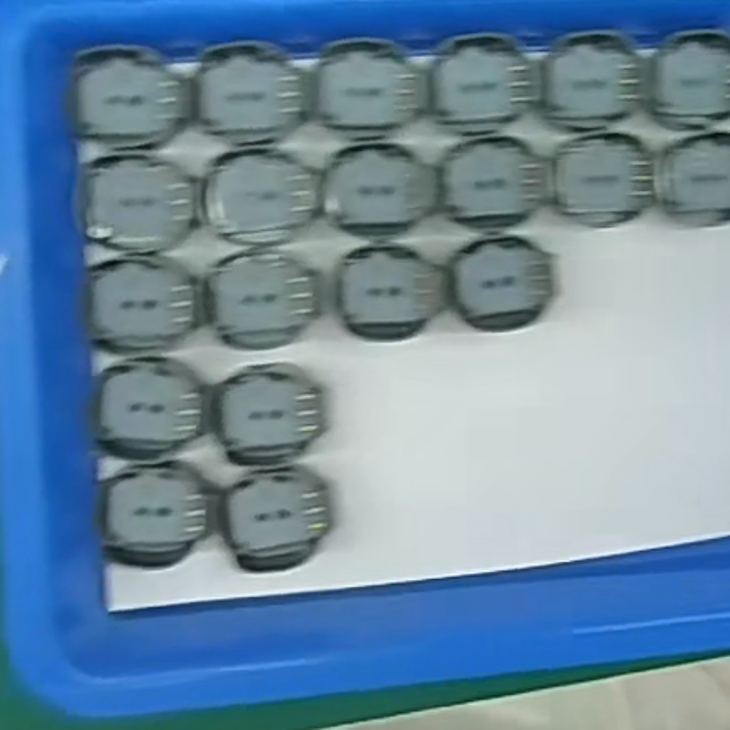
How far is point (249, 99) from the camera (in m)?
0.236
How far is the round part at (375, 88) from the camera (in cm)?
24.1
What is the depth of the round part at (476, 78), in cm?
24.5
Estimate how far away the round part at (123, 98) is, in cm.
23.6
